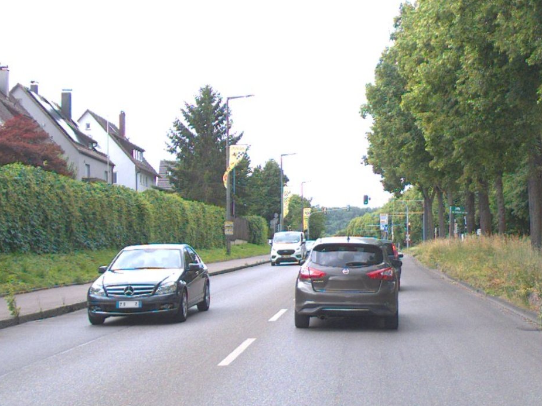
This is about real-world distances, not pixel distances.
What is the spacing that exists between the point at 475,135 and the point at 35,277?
14814mm

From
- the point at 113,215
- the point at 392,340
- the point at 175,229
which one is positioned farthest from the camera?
the point at 175,229

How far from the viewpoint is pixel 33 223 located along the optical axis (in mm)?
33966

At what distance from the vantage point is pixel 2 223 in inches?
1227

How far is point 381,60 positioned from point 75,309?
24813 mm

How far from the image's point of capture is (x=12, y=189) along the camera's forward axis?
105 feet

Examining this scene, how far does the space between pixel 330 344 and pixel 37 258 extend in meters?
22.6

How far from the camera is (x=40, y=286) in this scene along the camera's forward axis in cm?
2808

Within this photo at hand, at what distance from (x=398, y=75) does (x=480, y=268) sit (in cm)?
1191

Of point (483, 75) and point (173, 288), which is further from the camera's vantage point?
point (483, 75)

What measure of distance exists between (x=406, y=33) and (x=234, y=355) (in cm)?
2351

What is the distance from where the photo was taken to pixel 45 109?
262ft

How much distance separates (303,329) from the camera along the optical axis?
615 inches

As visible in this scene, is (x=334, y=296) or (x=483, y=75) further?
(x=483, y=75)

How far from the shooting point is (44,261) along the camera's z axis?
33.6 meters

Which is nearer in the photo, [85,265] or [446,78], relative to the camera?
[446,78]

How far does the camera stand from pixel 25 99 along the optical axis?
78917 millimetres

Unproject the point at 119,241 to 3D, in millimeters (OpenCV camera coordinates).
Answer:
(-6811, 1711, 44239)

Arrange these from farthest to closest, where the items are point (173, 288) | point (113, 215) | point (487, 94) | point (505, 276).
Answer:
point (113, 215) > point (487, 94) > point (505, 276) > point (173, 288)

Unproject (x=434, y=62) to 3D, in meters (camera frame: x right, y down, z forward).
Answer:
(5.38, -4.43, 30.97)

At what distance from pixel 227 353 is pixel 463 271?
907 inches

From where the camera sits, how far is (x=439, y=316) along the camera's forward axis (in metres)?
18.6

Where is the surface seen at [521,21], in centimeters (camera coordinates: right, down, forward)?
(583, -406, 2171)
